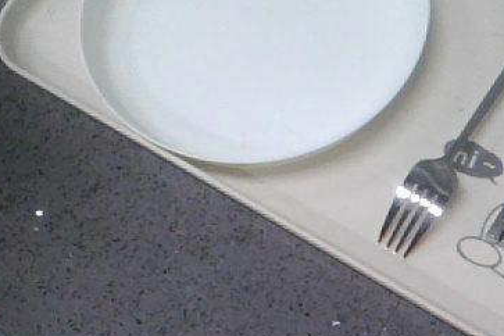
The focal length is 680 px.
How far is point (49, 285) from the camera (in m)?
0.339
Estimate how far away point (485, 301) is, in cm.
32.2
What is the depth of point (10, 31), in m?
0.383
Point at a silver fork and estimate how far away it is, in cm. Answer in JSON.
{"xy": [424, 193], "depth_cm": 33.4}
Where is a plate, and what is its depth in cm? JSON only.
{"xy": [239, 59], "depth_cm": 37.1}
